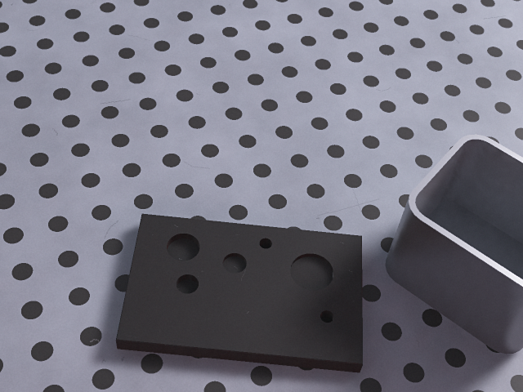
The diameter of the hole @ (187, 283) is 0.014 meters.
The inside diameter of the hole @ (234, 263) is 0.015 meters.
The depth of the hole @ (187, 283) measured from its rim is 0.006 meters.
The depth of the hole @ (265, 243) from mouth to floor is 0.008 meters.
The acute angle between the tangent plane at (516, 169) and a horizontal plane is 90°.
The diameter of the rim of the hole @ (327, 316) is 0.008 meters.
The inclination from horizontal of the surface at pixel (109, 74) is 0°.
